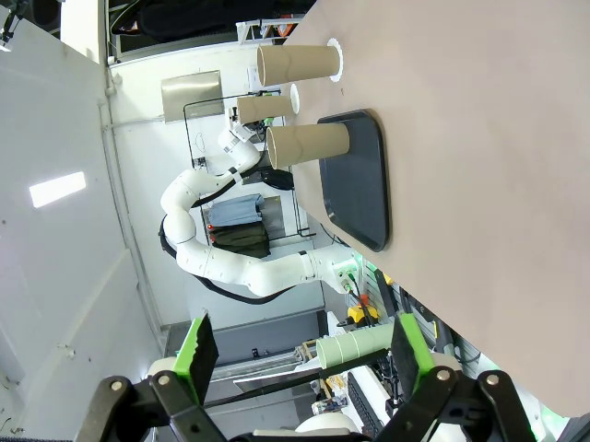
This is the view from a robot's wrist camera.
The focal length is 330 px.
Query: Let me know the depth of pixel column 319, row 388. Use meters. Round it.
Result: ~3.0 m.
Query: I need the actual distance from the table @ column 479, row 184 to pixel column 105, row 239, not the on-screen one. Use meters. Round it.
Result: ~3.8 m.
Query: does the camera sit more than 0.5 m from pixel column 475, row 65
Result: No.
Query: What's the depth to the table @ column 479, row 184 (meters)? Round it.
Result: ~0.3 m.
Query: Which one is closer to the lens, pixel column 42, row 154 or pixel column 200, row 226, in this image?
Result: Pixel column 42, row 154.
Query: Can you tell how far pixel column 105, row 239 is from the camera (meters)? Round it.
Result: ~3.3 m.
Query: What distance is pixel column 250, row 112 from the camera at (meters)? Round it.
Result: ~1.0 m.
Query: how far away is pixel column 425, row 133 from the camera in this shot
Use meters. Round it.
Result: ~0.4 m.
